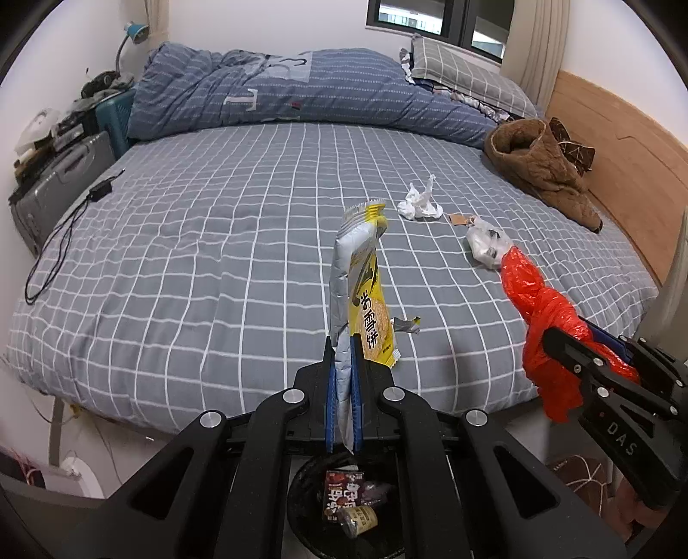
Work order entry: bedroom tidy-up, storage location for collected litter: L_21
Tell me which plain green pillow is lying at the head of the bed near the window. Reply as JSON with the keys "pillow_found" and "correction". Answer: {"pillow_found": false, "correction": "The pillow near the window is grey with a checked pattern, not plain green."}
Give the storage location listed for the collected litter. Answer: L_21
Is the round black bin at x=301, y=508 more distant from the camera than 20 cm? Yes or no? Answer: yes
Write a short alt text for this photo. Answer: A gripper holds a yellow and silver wrapper in front of a bed with checked bedding and some litter on it.
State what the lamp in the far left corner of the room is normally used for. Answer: It is normally used to give light, for example for reading in bed.
